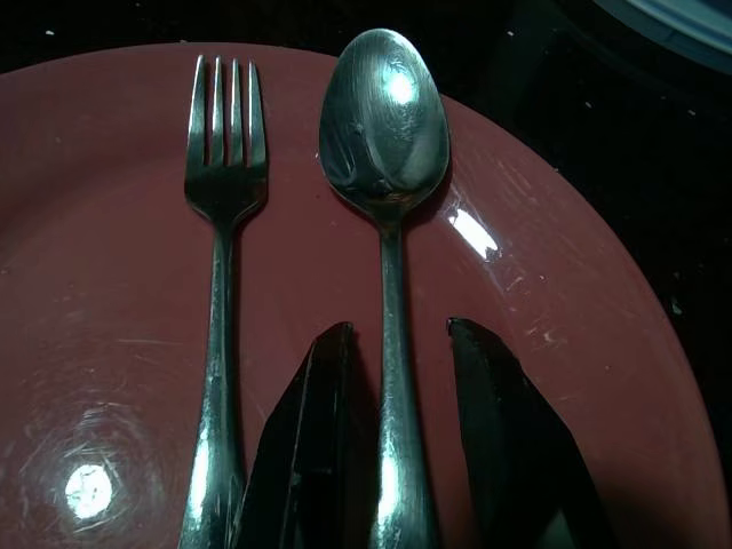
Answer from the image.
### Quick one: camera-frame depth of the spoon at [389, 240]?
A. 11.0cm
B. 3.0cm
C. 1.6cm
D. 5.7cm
A.

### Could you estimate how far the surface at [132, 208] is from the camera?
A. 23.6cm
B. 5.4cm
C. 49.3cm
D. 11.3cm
D.

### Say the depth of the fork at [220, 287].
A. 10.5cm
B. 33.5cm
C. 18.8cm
A.

